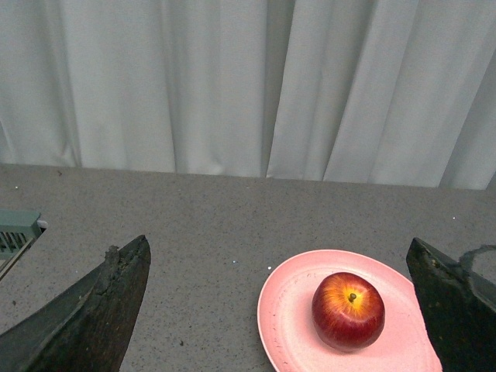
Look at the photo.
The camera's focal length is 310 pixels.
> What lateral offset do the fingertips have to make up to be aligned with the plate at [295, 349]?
right 4.6 cm
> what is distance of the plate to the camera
approx. 35.7 cm
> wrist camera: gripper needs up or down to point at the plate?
down
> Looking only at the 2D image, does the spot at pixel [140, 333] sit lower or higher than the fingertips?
lower
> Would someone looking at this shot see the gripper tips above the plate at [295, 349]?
yes
